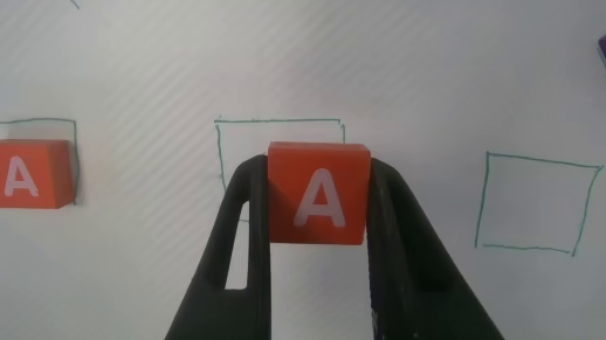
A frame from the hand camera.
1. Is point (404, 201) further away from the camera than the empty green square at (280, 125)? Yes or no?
no
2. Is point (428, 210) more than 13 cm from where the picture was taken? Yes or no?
yes
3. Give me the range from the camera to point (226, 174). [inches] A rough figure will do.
7 in
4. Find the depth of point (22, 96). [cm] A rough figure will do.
17 cm
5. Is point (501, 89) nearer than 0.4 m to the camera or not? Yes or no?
yes
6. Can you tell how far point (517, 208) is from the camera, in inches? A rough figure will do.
7 in
